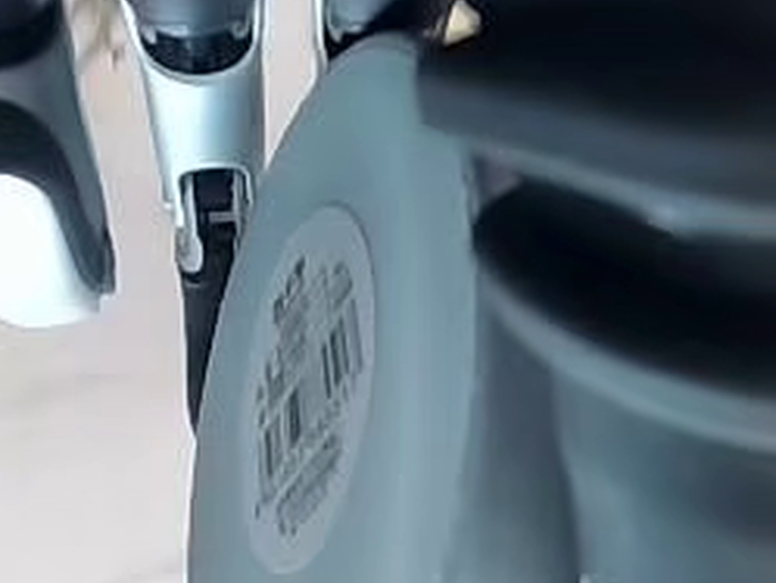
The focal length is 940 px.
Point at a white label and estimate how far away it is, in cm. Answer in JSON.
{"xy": [319, 322], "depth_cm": 9.8}
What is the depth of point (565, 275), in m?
0.062
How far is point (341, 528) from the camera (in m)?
0.087
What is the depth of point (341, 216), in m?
0.096
